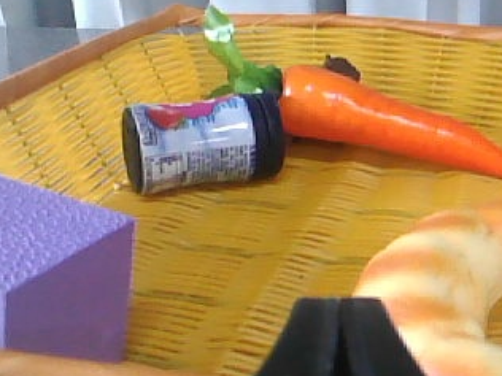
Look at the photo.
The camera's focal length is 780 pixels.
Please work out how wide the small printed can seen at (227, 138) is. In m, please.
0.042
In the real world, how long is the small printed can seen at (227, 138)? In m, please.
0.082
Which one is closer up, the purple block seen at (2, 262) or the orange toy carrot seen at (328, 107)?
purple block
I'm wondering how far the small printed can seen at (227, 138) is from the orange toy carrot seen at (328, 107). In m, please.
0.062
